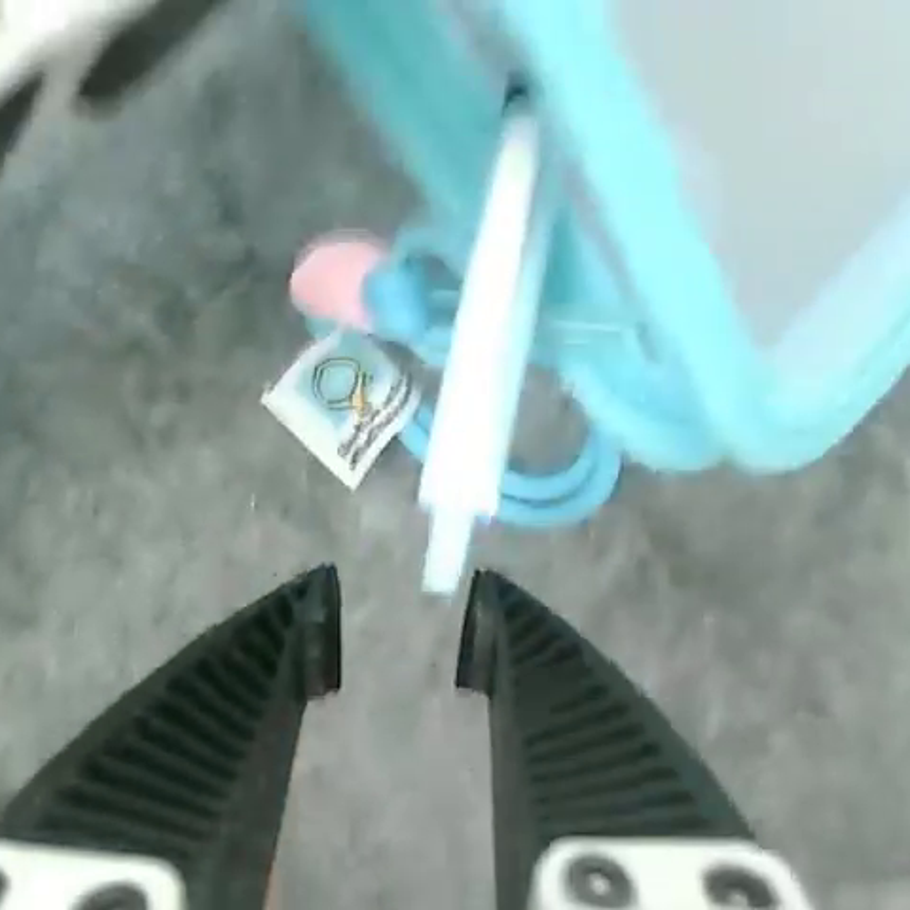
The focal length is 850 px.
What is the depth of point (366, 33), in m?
0.112
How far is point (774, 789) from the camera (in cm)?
23.2
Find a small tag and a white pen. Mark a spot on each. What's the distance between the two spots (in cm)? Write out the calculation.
Small tag: at (345, 406), depth ≈ 19.4 cm
White pen: at (478, 363), depth ≈ 10.8 cm
Gap in the image plane ≈ 2.4 cm
Depth gap = 19.4 - 10.8 = 8.6 cm
Distance = √(gap in the image plane² + depth gap²) = √(2.4² + 8.6²) = 8.9 cm
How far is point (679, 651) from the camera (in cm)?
22.3
